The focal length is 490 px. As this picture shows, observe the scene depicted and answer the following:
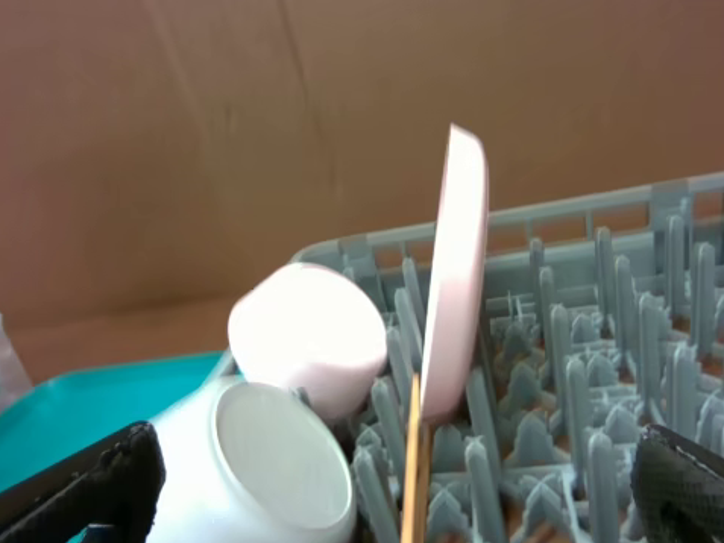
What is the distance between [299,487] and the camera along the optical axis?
0.223 m

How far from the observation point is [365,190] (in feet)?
1.977

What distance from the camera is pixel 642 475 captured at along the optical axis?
8.8 centimetres

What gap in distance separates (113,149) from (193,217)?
0.421ft

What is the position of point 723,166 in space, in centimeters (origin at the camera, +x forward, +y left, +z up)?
(51.3, -39.9, 11.7)

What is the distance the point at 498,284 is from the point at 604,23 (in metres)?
0.289

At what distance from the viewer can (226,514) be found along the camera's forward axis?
192mm

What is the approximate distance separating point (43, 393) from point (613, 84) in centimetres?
69.7

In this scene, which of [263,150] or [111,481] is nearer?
[111,481]

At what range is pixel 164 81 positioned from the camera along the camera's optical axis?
0.590m

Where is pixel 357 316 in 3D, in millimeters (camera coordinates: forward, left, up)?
(361, 3, -33)

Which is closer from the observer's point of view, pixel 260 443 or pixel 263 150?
pixel 260 443

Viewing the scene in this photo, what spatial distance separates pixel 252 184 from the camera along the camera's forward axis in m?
0.627

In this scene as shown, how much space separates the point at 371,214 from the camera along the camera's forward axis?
2.016ft

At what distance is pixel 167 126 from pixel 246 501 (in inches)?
20.95

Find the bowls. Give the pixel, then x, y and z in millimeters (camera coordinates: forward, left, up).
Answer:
(280, 460), at (229, 37, -87)

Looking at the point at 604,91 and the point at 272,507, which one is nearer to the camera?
the point at 272,507

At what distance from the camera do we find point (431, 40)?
51.5 centimetres
